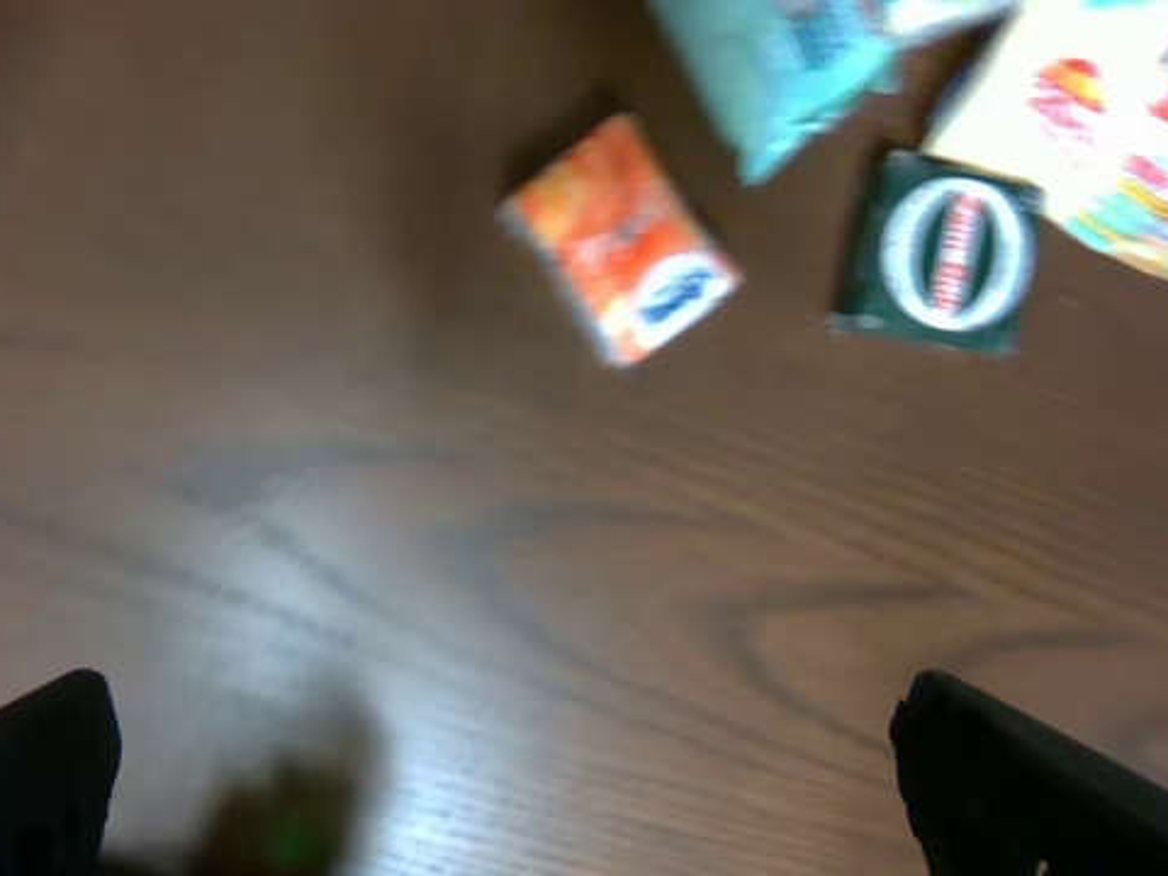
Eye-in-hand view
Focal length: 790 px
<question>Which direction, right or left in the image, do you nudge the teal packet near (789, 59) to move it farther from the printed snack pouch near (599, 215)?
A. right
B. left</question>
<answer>A.</answer>
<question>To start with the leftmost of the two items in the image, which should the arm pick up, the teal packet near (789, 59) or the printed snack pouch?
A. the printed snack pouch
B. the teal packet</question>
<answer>A.</answer>
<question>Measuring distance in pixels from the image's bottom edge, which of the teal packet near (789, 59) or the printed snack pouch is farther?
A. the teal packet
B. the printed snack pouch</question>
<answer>A.</answer>
